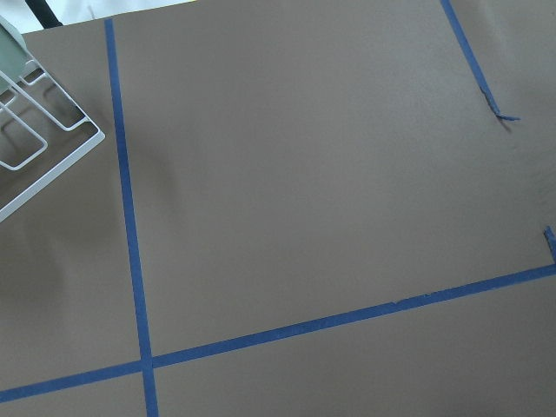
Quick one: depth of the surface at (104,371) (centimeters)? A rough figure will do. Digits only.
36
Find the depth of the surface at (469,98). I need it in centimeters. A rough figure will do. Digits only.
44
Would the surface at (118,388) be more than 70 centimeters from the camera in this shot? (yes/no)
No.
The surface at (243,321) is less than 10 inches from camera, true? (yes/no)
No.
